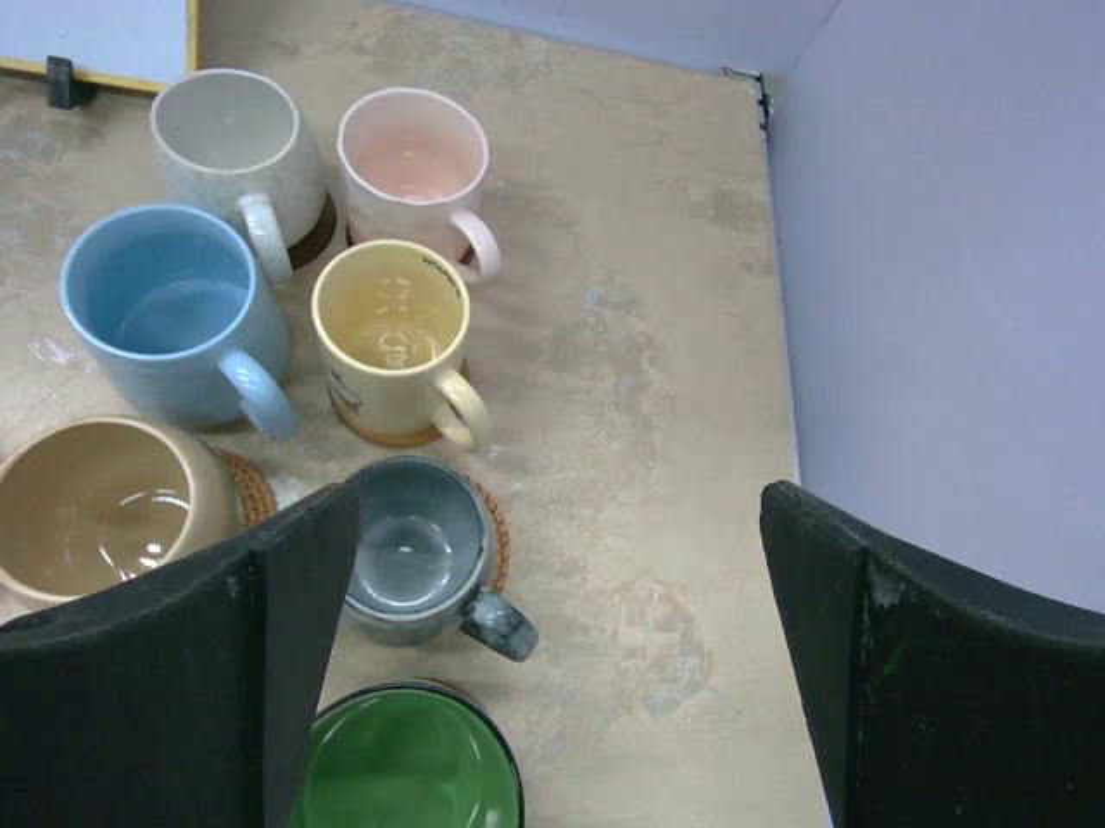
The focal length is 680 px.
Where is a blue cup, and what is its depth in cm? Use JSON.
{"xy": [170, 306], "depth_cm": 41.3}
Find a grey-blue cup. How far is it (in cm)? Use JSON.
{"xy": [427, 552], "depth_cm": 39.8}
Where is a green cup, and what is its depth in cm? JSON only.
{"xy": [408, 754], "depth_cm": 27.9}
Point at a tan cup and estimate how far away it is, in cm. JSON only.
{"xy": [389, 302], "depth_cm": 41.1}
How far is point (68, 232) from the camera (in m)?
0.432
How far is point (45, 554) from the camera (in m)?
0.315
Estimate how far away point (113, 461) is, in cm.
33.5
